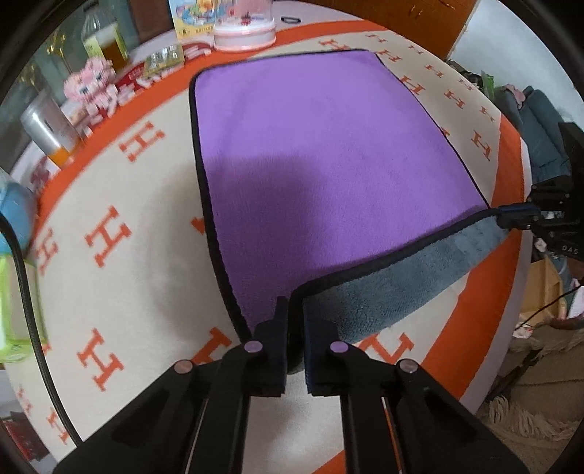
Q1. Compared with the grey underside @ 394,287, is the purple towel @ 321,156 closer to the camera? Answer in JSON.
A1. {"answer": false}

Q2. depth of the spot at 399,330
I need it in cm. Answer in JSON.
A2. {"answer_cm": 14.9}

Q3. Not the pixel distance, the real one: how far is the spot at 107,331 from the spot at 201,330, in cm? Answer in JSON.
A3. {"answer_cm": 9.0}

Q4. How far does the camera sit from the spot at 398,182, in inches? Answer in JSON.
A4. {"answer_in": 7.2}

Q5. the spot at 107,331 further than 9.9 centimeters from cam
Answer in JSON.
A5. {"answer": true}

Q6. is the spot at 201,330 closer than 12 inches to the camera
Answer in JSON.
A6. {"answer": true}

